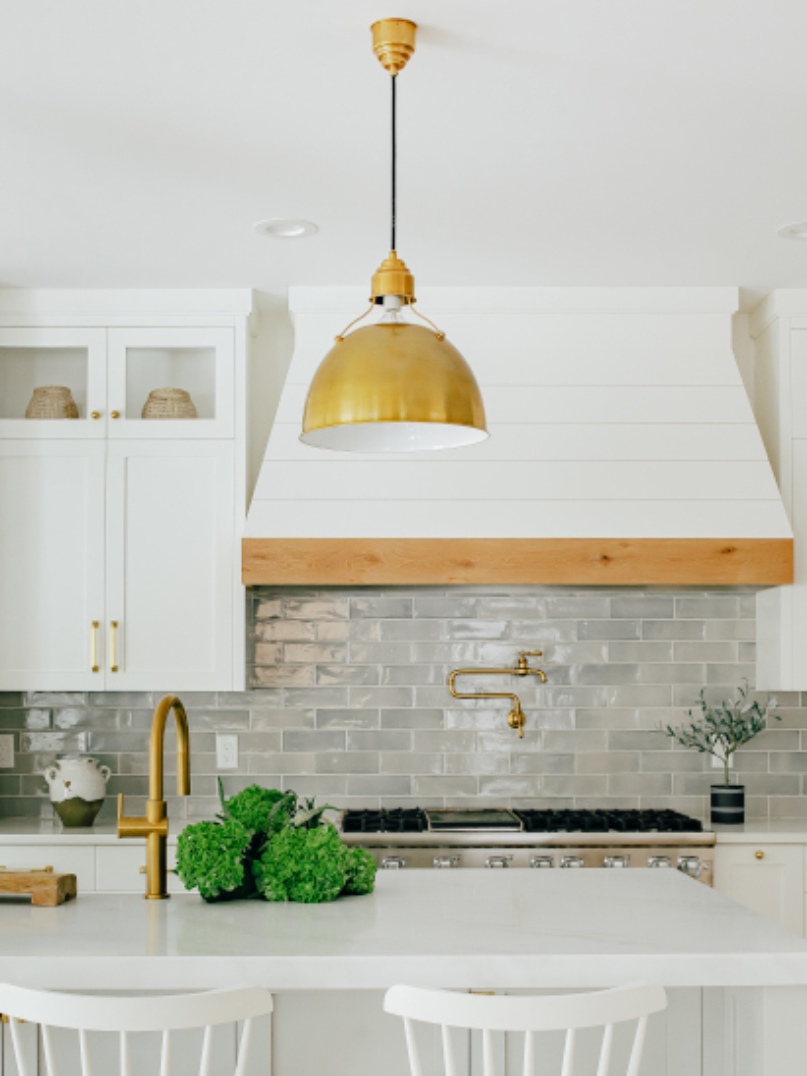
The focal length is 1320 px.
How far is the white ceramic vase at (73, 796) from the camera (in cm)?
453.5
